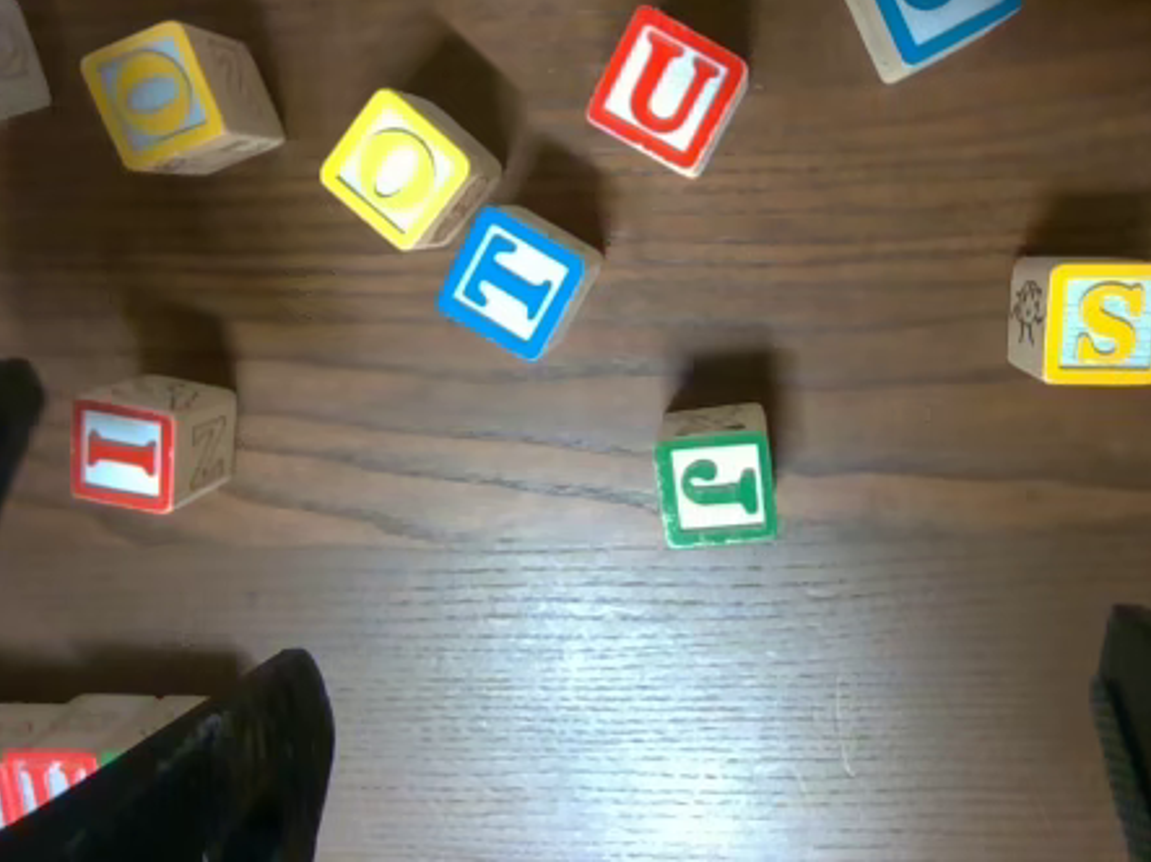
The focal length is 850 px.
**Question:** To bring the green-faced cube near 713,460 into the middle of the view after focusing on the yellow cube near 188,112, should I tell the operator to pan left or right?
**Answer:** Right

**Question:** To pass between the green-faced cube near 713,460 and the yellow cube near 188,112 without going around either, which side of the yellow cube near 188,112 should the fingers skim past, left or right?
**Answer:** Right

